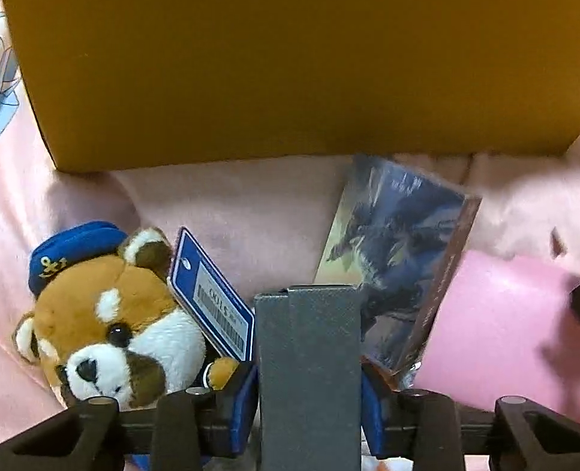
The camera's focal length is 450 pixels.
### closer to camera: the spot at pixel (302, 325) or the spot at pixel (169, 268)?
spot at pixel (302, 325)

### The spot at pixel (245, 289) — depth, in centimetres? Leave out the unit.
19.4

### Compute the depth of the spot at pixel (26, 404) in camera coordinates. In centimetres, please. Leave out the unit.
14.2

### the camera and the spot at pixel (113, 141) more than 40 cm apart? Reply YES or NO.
NO

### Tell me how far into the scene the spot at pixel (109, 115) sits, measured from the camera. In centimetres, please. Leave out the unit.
16.3

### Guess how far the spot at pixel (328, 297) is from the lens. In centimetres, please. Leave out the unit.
12.9

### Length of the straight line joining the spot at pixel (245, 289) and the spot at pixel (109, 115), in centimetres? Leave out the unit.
9.4

